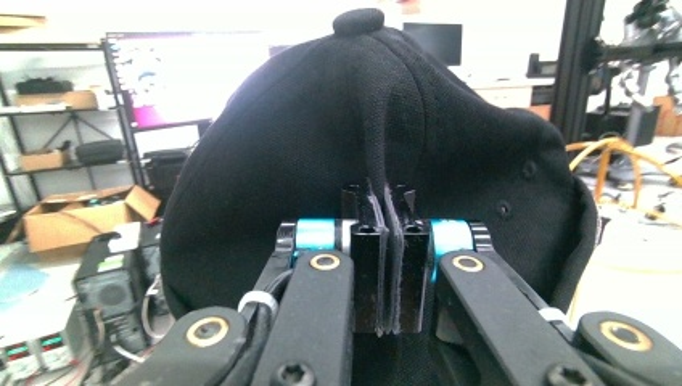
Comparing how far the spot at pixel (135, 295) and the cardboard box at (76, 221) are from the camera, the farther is the cardboard box at (76, 221).
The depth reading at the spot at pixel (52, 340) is 1.22 metres.
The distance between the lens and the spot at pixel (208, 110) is 1.47 metres.
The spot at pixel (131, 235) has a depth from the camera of 1.38 metres.
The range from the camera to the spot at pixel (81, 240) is 1.99 metres.
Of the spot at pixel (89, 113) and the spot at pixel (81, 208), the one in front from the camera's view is the spot at pixel (81, 208).
